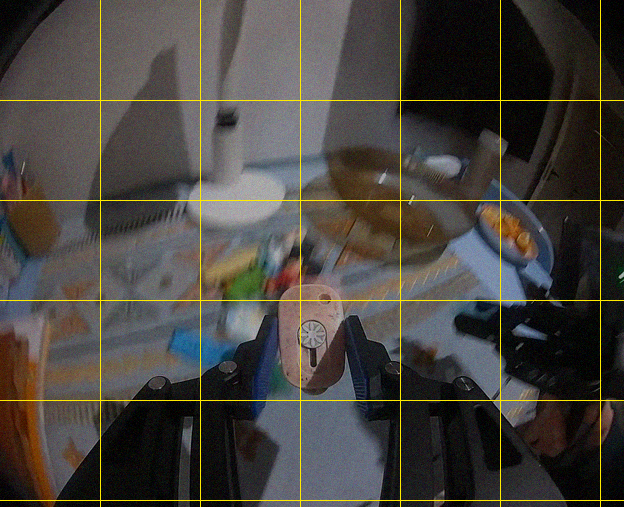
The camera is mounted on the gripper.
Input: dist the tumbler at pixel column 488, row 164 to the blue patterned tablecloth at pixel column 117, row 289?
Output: 69.5 cm
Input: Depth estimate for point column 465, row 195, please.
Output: 36.7 cm
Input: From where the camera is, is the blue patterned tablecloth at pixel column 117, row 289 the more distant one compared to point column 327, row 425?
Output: yep
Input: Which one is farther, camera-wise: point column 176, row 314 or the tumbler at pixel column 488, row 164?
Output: the tumbler at pixel column 488, row 164
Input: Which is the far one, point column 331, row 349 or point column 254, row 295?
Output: point column 254, row 295
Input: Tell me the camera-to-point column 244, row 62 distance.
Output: 28.8 cm
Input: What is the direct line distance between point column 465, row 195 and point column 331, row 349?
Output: 41.2 cm
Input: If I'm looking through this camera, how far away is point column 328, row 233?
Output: 34.6 cm
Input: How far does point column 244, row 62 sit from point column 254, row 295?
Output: 37.1 cm
